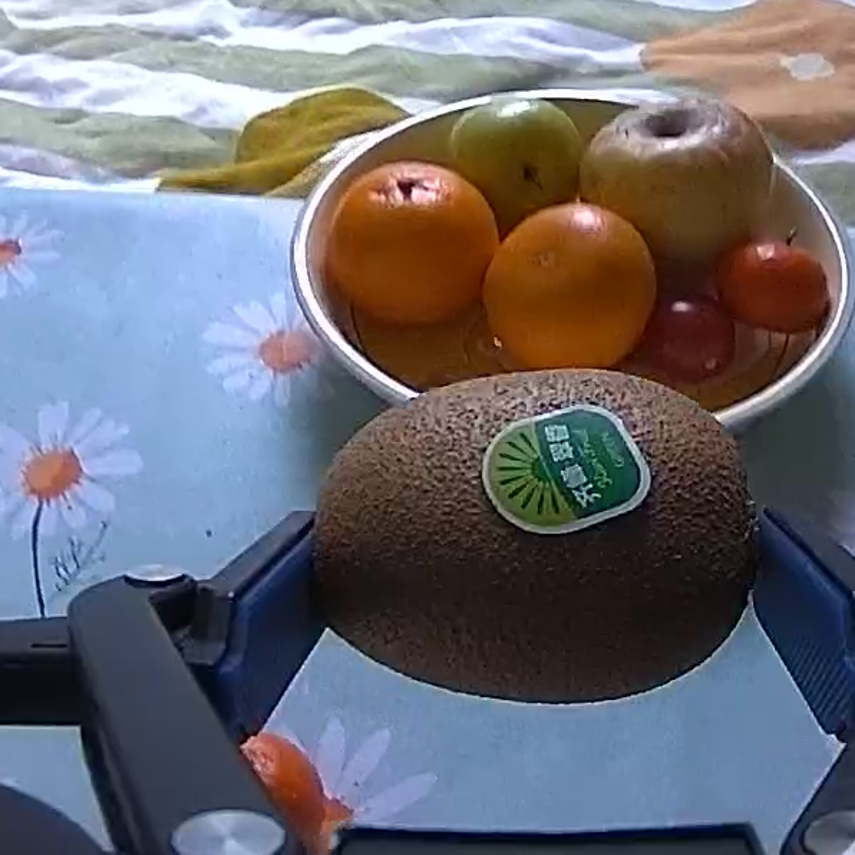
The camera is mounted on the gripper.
<question>From the camera's own point of view, is the green sticker near (564, 469) toward its left or right?</question>
<answer>Right.</answer>
<question>If the green sticker near (564, 469) and the small orange fruit near (573, 274) were towed in a line straight toward the camera, would the small orange fruit near (573, 274) be in front?</question>
<answer>No.</answer>
<question>Does dragging the small orange fruit near (573, 274) rightward take it away from the middle of the image?</question>
<answer>Yes.</answer>
<question>If the robot collected items in top-down order as shown in the photo, which of the green sticker near (564, 469) or the small orange fruit near (573, 274) would be collected earlier?</question>
<answer>The small orange fruit.</answer>
